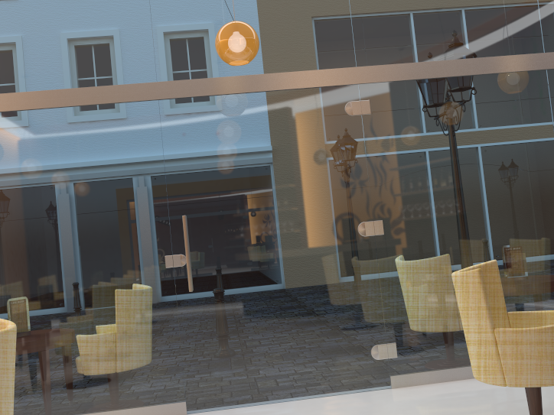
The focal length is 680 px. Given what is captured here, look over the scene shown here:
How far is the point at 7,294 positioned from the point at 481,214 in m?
3.85

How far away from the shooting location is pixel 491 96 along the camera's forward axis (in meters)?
5.68

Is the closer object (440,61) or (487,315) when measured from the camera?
(487,315)

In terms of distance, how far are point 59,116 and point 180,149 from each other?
3.21 feet

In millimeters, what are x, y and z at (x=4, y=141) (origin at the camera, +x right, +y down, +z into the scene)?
(-2131, -521, 5324)

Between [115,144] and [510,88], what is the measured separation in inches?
131

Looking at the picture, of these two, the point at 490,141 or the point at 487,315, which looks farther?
the point at 490,141

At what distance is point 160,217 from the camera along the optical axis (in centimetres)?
540

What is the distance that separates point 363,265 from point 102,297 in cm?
209

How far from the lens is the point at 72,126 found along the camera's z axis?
537 cm

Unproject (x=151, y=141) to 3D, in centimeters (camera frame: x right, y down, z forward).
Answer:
(-100, -53, 542)

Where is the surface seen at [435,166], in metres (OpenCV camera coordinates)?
(1.32, -0.34, 5.61)

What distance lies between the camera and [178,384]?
210 inches

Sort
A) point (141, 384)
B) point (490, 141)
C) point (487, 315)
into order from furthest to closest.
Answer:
point (490, 141) → point (141, 384) → point (487, 315)

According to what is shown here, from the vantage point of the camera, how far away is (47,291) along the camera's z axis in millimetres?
5293

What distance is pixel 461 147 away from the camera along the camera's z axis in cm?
564

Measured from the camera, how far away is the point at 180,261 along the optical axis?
17.7 feet

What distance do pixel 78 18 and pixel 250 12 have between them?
138 cm

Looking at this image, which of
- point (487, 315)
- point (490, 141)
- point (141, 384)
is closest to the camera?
point (487, 315)

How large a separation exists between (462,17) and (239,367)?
136 inches

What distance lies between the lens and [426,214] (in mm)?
5584

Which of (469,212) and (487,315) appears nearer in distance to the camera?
(487,315)

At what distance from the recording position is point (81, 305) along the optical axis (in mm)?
5309
